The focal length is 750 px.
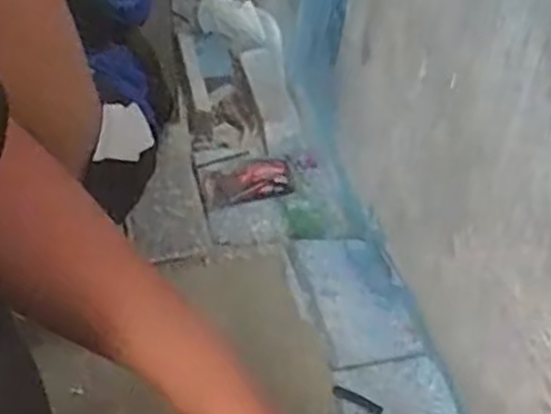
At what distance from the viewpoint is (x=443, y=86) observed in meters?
0.744

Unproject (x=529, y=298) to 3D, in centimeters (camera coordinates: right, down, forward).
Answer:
(21.3, 7.7, 61.8)

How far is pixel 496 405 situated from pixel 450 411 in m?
0.066

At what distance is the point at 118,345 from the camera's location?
1.599ft

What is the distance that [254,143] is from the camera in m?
1.249

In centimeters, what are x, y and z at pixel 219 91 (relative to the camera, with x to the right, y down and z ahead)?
(-9.9, -20.3, 132.0)

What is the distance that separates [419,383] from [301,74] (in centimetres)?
55.2

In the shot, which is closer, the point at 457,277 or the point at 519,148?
the point at 519,148

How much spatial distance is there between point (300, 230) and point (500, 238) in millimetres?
448

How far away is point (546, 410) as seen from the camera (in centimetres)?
62.0

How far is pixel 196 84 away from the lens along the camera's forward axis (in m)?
1.277

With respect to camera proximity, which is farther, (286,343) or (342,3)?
(342,3)

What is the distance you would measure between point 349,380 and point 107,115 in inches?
14.89

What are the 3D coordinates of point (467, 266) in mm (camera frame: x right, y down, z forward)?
(192, 60, 741)

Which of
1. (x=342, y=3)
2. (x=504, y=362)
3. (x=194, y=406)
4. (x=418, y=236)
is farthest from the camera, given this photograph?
(x=342, y=3)

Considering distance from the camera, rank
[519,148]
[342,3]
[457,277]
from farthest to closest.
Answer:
1. [342,3]
2. [457,277]
3. [519,148]

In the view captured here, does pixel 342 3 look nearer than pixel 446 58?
No

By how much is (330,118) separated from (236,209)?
19.2cm

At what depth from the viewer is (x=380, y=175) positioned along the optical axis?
0.942 metres

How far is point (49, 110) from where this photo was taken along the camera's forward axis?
0.539 meters

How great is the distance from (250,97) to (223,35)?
0.553 feet

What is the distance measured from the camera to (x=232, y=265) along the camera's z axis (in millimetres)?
956

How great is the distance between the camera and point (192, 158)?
1.192 meters
